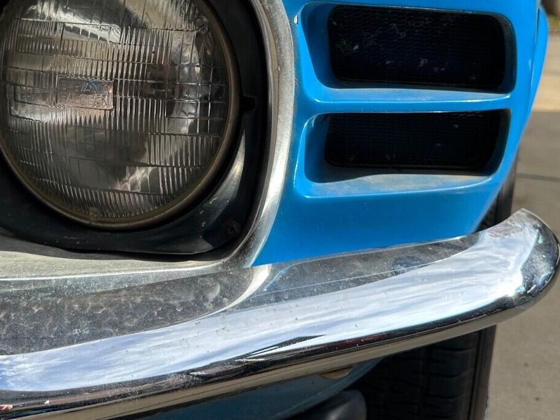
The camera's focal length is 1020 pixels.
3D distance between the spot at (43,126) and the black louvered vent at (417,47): 25.3 cm
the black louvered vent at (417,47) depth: 67.7 cm
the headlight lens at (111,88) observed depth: 65.3 cm
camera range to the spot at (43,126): 67.4 cm
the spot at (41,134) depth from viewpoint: 67.7 cm
